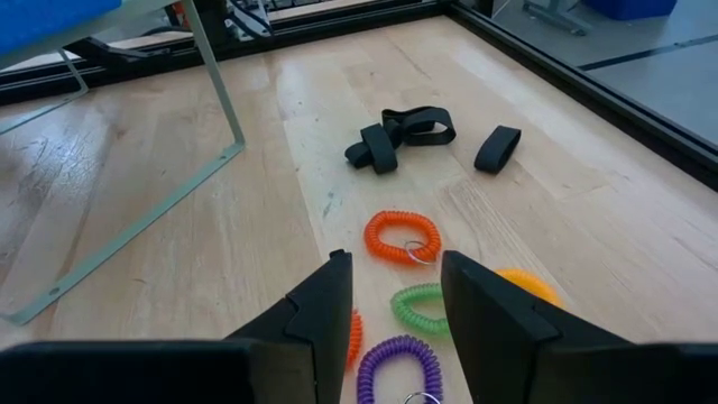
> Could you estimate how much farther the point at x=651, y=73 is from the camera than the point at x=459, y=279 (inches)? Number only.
77.1
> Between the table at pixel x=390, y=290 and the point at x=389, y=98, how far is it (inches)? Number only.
9.9
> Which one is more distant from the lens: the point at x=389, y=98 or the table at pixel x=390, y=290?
point at x=389, y=98
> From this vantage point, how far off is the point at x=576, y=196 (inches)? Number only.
11.1
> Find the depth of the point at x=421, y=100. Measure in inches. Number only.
16.0
